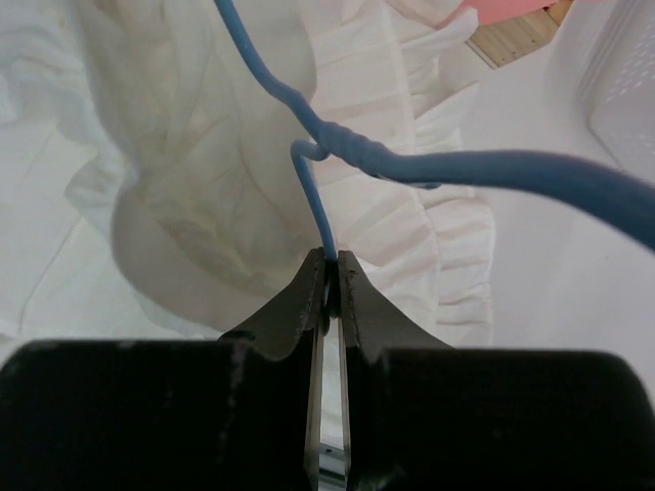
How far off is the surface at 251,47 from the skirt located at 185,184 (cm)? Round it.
9 cm.

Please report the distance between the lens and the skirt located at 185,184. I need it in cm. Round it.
24 cm.

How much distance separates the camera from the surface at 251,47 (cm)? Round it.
24 cm.

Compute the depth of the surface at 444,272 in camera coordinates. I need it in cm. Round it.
31 cm.

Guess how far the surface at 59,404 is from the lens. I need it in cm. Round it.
4 cm.

